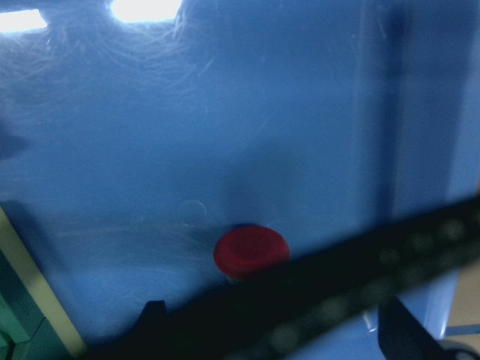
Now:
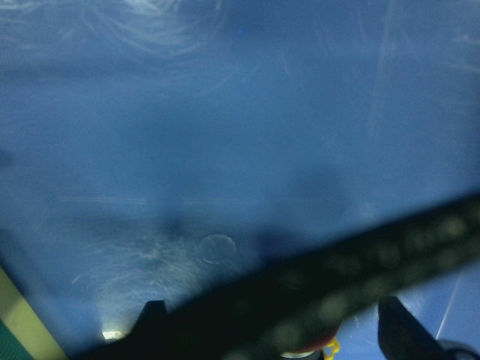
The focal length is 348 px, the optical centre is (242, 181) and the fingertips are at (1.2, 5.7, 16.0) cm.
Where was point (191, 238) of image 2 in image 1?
[169, 204]
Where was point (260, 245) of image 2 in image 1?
[224, 205]
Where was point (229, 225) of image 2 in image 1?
[199, 191]
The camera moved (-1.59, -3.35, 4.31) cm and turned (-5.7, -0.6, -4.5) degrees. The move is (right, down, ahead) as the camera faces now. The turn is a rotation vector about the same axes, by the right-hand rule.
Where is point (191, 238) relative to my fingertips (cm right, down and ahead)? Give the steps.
Same point in image 1: (169, 204)
Lens distortion: small
Corrected for the turn = (169, 204) rotated by (5.7, 0.6, 4.5) degrees = (173, 164)
Disparity in y = 164 − 238 = -74 px
Pixels from centre = 164 − 181 = -17 px
Depth = (focal length × move down − pixels from centre × move ahead) / disparity = (348 × (-3.35) − (-17) × 4.31) / (-74) = (-1165.8 − (-73.27)) / (-74) = -1092.53 / (-74) = 14.8 cm
Right of the camera = (x − centre x) × depth / focal length = (191 − 242) × 14.8 / 348 = -2.2 cm
Down from the camera = (y − centre y) × depth / focal length = (238 − 181) × 14.8 / 348 = 2.4 cm
From the fingertips = (right, down, depth) − fingertips = (-2.2, 2.4, 14.8) − (1.2, 5.7, 16.0) = (-3.4, -3.3, -1.2) cm
If I closed now, would that point be between the fingertips? no
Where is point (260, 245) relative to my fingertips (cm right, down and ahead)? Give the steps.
Same point in image 1: (224, 205)
Lens distortion: small
Corrected for the turn = (224, 205) rotated by (5.7, 0.6, 4.5) degrees = (227, 169)
Disparity in y = 169 − 245 = -76 px
Pixels from centre = 169 − 181 = -12 px
Depth = (focal length × move down − pixels from centre × move ahead) / disparity = (348 × (-3.35) − (-12) × 4.31) / (-76) = (-1165.8 − (-51.72)) / (-76) = -1114.08 / (-76) = 14.7 cm
Right of the camera = (x − centre x) × depth / focal length = (260 − 242) × 14.7 / 348 = 0.8 cm
Down from the camera = (y − centre y) × depth / focal length = (245 − 181) × 14.7 / 348 = 2.7 cm
From the fingertips = (right, down, depth) − fingertips = (0.8, 2.7, 14.7) − (1.2, 5.7, 16.0) = (-0.4, -3.0, -1.3) cm
If I closed now, would that point be between the fingertips? no
